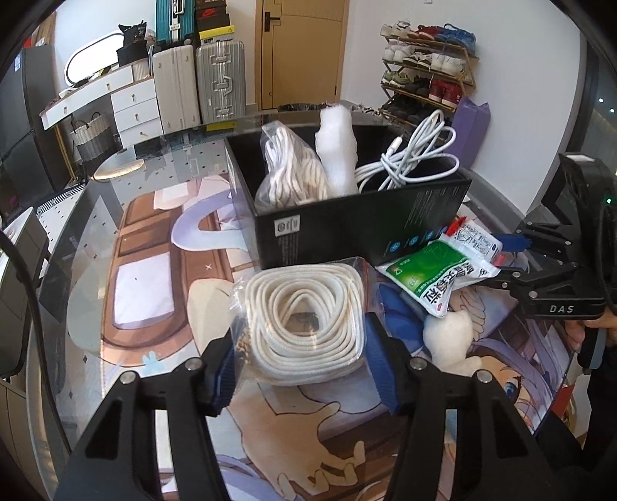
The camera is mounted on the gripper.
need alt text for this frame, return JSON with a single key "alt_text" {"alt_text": "Gripper jaws on either side of a bagged white coil, with an open black box of white cables and a green and white packet on an illustrated mat"}
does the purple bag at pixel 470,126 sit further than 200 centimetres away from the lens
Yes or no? No.
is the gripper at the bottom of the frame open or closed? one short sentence The gripper is open, with its two jaws spread apart.
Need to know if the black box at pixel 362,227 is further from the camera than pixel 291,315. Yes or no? Yes.
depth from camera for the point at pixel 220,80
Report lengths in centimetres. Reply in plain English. About 124.3 centimetres.
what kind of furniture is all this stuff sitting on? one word Table
